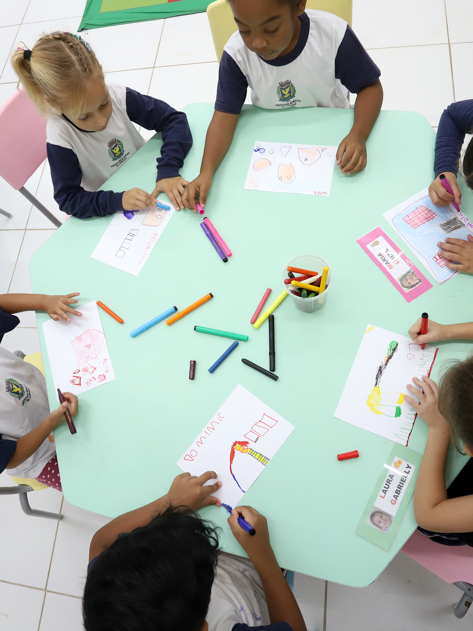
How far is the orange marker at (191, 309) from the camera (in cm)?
120.4
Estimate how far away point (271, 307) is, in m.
1.17
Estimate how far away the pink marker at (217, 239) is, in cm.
126.3
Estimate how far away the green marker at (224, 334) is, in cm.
115.5
